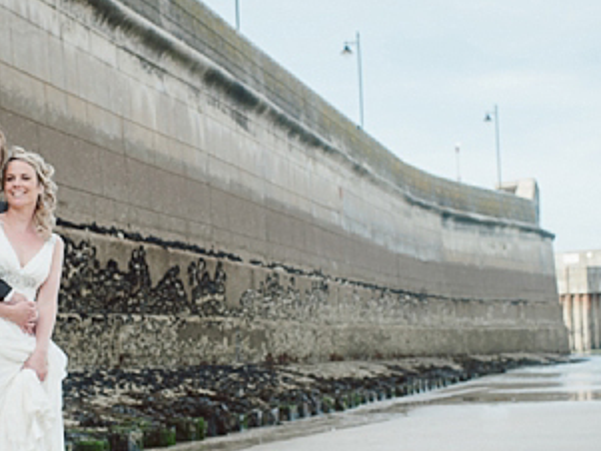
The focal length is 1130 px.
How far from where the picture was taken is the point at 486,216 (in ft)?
114

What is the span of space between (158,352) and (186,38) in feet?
14.9

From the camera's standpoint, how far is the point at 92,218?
10879 mm

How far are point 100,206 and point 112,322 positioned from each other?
46.3 inches

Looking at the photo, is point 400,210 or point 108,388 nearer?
point 108,388

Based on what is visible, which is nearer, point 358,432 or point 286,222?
point 358,432

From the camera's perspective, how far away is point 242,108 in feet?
55.4

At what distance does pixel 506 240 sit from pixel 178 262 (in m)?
24.3

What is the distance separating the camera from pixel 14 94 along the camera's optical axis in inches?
377

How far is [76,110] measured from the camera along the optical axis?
35.8ft

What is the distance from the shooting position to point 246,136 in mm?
17007

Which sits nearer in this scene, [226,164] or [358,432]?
[358,432]

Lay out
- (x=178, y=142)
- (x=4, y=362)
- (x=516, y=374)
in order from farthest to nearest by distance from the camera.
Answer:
1. (x=516, y=374)
2. (x=178, y=142)
3. (x=4, y=362)

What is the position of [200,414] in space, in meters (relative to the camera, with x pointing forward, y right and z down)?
(9.53, -0.85, 1.61)

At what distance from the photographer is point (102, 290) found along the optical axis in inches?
422

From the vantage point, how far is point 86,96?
440 inches

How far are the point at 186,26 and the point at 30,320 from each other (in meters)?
11.3

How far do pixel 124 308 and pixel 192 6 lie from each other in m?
5.28

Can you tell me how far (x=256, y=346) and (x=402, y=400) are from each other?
2286 millimetres

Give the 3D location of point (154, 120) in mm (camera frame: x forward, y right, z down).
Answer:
(13127, -1701, -1224)

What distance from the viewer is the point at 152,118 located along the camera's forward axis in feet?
42.9

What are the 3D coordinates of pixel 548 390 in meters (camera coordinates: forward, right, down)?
(16.12, 3.47, 2.32)

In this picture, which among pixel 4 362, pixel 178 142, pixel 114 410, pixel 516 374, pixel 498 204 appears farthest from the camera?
pixel 498 204
